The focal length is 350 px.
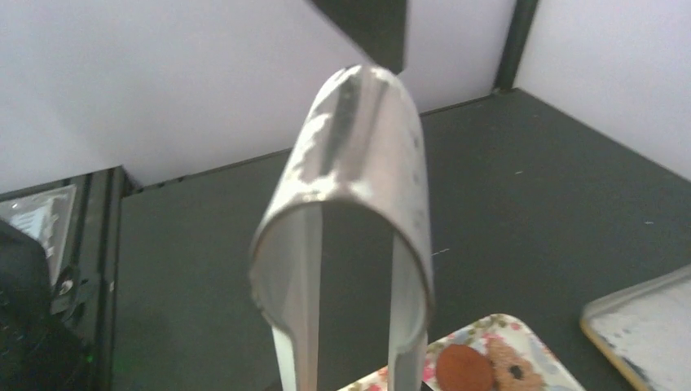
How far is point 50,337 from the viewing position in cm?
26.4

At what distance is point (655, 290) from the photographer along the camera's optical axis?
344 mm

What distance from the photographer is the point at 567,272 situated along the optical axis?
1.206 feet

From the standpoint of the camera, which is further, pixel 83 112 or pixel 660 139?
pixel 660 139

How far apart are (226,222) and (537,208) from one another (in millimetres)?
389

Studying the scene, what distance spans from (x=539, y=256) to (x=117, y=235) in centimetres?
49.5

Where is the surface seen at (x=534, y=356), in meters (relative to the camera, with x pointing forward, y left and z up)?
(0.298, -0.164, -0.136)

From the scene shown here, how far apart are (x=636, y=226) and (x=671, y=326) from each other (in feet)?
0.434

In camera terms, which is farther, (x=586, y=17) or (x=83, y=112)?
(x=586, y=17)

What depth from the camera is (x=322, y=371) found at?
0.302 meters

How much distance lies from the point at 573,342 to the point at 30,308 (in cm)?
42.6

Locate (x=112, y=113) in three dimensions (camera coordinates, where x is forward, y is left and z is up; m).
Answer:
(0.481, 0.315, 0.114)

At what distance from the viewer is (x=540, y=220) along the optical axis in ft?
1.385

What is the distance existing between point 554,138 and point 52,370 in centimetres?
66.3

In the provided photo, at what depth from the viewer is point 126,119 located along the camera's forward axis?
1.614 ft

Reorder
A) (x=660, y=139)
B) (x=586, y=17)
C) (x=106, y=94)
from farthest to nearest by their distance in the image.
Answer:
(x=586, y=17) → (x=660, y=139) → (x=106, y=94)

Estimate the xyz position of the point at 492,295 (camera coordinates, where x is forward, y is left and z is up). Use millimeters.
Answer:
(351, -151, -99)

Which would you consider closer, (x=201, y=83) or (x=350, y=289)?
(x=350, y=289)

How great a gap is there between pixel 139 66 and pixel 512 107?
0.592 meters

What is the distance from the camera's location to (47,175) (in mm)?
499

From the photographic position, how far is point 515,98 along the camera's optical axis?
64.7 cm

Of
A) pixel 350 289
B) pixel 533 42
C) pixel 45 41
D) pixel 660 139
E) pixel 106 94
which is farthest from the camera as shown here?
pixel 533 42

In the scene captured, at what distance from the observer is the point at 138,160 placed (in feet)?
1.747
